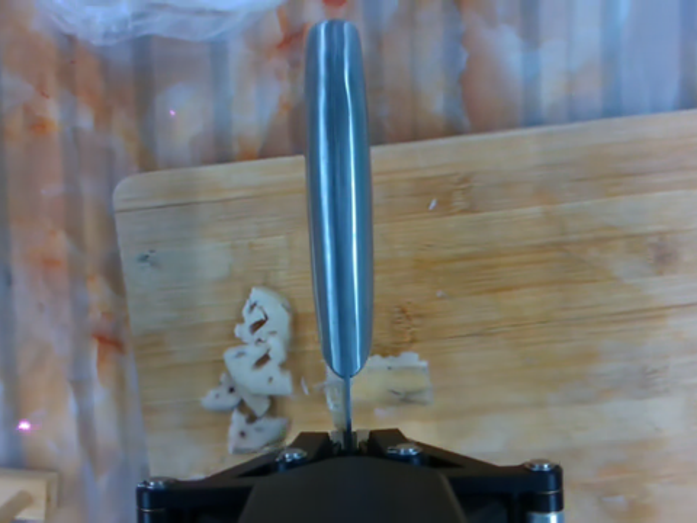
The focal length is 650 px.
<question>Distance of the spot at (84, 304) from the lens?</question>
<answer>353 millimeters.</answer>
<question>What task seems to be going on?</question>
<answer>Slicing food with a knife</answer>
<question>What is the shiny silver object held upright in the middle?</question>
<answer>A knife's metal handle</answer>
<question>What's the distance from my viewpoint to the steel cleaver near (339, 189)?</question>
<answer>156 millimeters.</answer>
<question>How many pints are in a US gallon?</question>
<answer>There are 8 pints in a US gallon.</answer>
<question>How far off is the spot at (381, 211) from whoever took this picture?</question>
<answer>327 millimeters.</answer>
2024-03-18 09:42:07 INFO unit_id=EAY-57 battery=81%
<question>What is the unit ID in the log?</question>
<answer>The unit ID in the log is EAY-57.</answer>
<question>Give me the depth of the wooden cutting board near (583, 276).</question>
<answer>325 millimeters.</answer>
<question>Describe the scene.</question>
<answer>A black gripper holds a metal-handled knife over a light wooden board. Pale slices with holes lie to the left of the knife, with an uncut-looking pale piece by the blade. The board rests on a striped, brownish and grey surface.</answer>
